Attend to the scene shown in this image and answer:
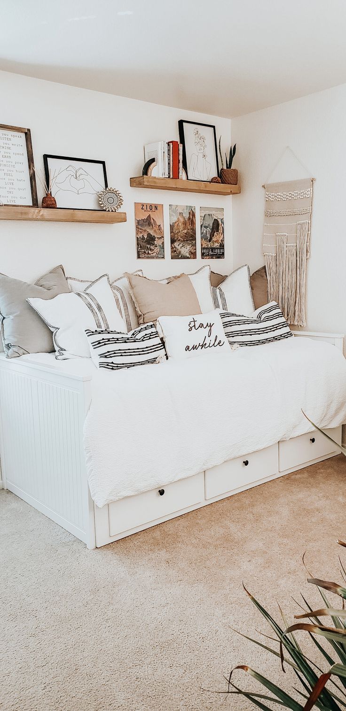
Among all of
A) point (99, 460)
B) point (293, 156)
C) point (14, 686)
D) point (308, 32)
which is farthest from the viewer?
point (293, 156)

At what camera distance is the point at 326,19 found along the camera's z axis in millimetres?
2402

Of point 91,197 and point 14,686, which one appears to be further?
point 91,197

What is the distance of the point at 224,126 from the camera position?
4.02 meters

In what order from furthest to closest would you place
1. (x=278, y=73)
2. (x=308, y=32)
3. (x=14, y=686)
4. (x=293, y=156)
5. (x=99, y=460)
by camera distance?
1. (x=293, y=156)
2. (x=278, y=73)
3. (x=308, y=32)
4. (x=99, y=460)
5. (x=14, y=686)

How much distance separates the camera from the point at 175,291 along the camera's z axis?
3.30 metres

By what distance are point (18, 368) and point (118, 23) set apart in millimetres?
1651

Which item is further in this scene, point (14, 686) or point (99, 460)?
point (99, 460)

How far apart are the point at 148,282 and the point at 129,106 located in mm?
1172

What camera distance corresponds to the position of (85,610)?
186cm

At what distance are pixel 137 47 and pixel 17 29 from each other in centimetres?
57

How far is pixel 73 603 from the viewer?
1.90 metres

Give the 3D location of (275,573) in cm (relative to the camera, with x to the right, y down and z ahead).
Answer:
(39, 83, 206)

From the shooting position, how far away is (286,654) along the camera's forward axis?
5.31 feet

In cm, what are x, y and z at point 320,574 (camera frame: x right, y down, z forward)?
(56, 82, 203)

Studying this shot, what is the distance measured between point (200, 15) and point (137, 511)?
7.12 ft

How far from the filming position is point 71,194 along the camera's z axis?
10.5 ft

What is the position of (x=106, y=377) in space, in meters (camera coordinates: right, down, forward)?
(-0.28, 0.10, 2.31)

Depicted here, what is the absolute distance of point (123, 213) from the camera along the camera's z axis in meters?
3.30

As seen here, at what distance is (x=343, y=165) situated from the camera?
10.9 ft

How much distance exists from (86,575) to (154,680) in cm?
62

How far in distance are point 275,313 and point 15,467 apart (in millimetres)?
1872

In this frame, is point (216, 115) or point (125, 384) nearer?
point (125, 384)
